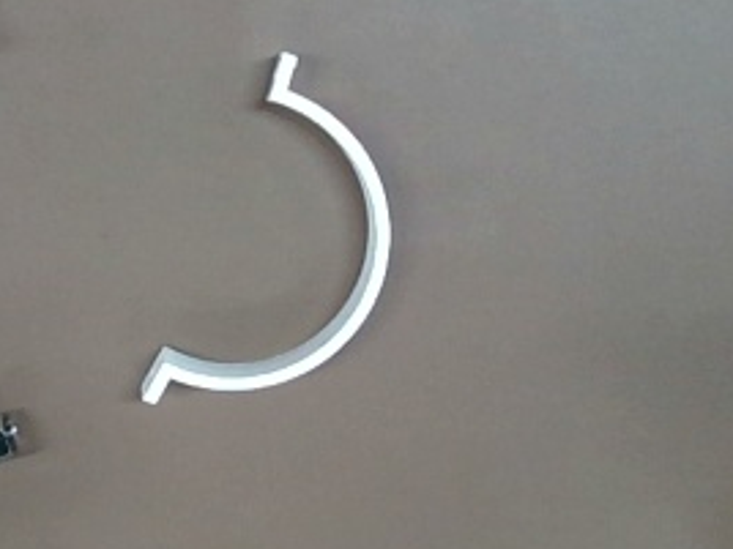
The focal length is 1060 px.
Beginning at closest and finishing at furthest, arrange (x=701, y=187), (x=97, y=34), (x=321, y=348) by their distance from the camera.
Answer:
1. (x=97, y=34)
2. (x=321, y=348)
3. (x=701, y=187)

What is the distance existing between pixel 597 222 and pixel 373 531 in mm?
208

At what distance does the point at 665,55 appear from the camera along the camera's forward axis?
58.9 cm

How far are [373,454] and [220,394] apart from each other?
0.091 m

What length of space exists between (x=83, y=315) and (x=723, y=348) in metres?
0.349

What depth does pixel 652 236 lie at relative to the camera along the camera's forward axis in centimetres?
60.4

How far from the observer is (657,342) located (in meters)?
0.615

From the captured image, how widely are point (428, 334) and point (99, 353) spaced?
177mm

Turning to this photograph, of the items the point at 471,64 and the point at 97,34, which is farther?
the point at 471,64

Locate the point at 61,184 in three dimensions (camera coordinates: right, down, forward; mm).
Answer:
(-160, -47, 539)

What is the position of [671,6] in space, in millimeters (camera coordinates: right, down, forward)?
(157, -141, 585)

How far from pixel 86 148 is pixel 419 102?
0.581ft

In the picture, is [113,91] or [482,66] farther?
[482,66]

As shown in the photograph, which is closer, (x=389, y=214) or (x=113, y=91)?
(x=113, y=91)

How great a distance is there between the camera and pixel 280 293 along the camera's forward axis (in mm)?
570

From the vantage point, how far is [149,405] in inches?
22.32

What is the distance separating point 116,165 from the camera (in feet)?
1.781

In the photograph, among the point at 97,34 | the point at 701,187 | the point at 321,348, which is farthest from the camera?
the point at 701,187

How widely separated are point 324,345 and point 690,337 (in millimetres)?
203

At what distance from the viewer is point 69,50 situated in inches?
20.80

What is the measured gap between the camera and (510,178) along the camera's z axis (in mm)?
584

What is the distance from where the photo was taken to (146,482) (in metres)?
0.574

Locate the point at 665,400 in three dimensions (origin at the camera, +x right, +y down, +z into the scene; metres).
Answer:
(0.160, 0.068, 0.621)
